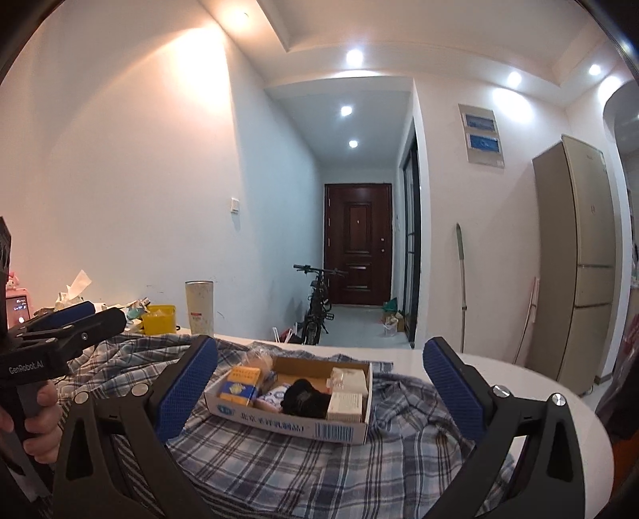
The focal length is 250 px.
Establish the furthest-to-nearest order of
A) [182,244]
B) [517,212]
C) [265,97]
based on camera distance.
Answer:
[265,97], [517,212], [182,244]

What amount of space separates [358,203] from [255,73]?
3.06 meters

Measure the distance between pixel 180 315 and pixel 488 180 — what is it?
2094 millimetres

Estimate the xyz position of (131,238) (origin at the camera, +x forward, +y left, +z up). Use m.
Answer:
(0.757, 0.733, 0.110)

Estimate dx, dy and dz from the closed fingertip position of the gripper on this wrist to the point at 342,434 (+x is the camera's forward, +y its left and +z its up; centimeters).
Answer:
(13.0, -3.0, -17.8)

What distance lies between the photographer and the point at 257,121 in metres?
1.68

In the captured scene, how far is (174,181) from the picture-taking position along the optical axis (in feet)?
3.15

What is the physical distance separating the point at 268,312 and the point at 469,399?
214.5 cm

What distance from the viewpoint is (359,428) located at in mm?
253

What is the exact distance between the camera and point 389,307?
10.917ft

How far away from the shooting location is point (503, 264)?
1368 mm

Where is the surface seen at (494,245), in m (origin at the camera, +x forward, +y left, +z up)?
(1.380, -1.219, 0.149)

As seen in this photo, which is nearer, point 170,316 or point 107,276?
point 170,316

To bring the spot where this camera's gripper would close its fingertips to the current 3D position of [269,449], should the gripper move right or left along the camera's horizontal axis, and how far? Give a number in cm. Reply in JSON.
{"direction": "left", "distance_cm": 6.4}

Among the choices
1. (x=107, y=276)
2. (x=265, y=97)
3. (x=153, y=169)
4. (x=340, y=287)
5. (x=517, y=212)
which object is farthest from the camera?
(x=340, y=287)

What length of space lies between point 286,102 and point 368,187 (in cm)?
249.2

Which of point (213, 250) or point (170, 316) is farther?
point (213, 250)

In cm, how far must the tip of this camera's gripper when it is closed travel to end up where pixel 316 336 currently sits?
204.2

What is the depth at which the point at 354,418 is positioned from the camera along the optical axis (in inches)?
10.19

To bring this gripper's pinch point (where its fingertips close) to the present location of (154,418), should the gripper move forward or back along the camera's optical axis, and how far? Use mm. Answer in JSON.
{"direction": "back", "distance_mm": 75}

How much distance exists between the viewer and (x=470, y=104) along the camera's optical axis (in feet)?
4.35

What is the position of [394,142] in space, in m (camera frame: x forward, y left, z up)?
(2.894, -1.031, 1.678)

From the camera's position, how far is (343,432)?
25.8 cm

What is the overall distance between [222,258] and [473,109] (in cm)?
214.0

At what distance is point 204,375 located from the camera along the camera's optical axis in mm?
90

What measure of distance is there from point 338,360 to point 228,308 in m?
1.16
